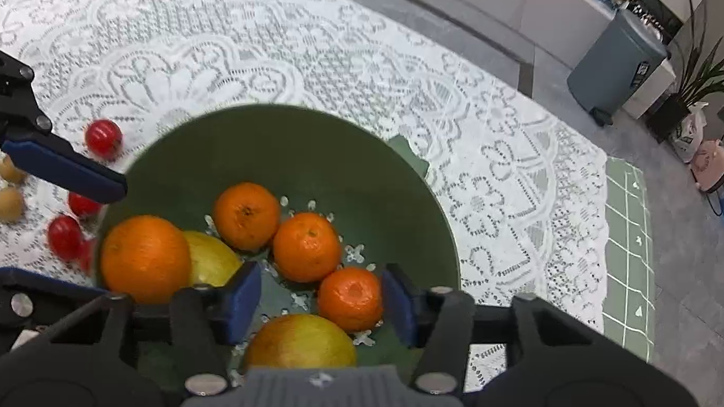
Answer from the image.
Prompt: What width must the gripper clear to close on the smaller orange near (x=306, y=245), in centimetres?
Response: roughly 4.4 centimetres

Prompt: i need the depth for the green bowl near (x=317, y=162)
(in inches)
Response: 10.6 inches, roughly.

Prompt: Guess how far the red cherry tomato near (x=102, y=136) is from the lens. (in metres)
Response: 0.269 metres or so.

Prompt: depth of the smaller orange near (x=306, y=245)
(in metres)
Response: It's roughly 0.245 metres from the lens.

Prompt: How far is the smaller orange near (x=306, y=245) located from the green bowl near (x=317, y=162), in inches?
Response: Looks like 2.3 inches.

